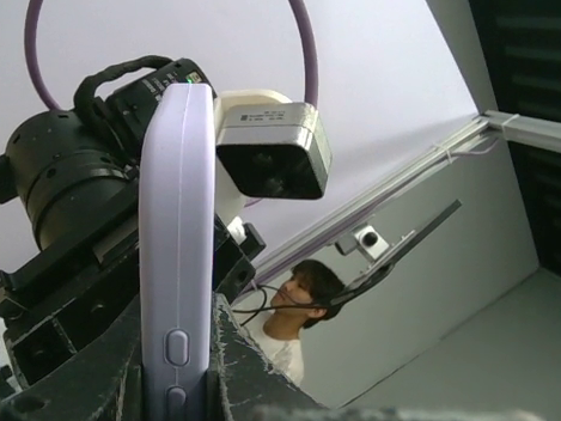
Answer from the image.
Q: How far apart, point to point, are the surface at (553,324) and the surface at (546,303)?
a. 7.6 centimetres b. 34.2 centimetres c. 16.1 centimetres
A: c. 16.1 centimetres
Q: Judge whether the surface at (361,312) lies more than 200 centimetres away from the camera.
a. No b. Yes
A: b. Yes
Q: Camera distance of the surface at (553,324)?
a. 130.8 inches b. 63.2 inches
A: a. 130.8 inches
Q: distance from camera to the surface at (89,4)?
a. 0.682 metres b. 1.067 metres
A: a. 0.682 metres
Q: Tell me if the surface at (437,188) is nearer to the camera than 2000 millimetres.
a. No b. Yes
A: a. No
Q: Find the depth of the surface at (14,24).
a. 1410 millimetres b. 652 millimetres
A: b. 652 millimetres
